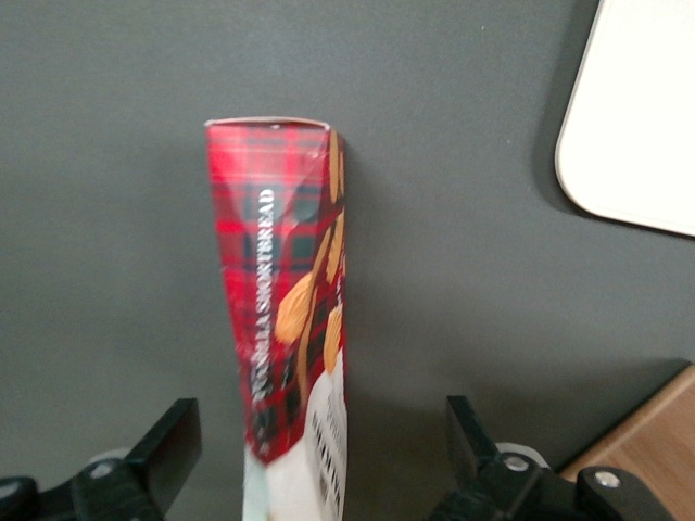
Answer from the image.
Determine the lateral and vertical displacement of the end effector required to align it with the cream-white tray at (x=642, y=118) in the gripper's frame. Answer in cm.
It's 17.1 centimeters to the right and 12.0 centimeters up.

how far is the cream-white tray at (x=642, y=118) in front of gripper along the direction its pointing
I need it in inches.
About 3.3 inches, forward only.

